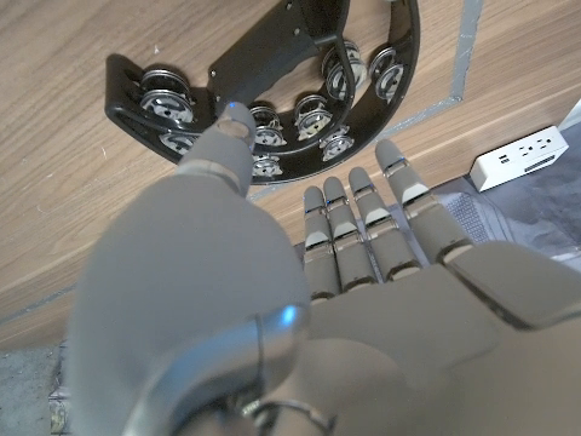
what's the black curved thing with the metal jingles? It's a tambourine.
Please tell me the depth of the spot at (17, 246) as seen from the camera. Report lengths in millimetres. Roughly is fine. 410mm.
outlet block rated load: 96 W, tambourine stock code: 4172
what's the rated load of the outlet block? The outlet block's rated load is 96 W.
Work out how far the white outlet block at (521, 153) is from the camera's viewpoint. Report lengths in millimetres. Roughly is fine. 447mm.
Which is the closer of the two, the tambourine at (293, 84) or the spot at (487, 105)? The tambourine at (293, 84).
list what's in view robot hand, tambourine, outlet block, wood-look surface, grey tape
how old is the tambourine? can't tell from the photo
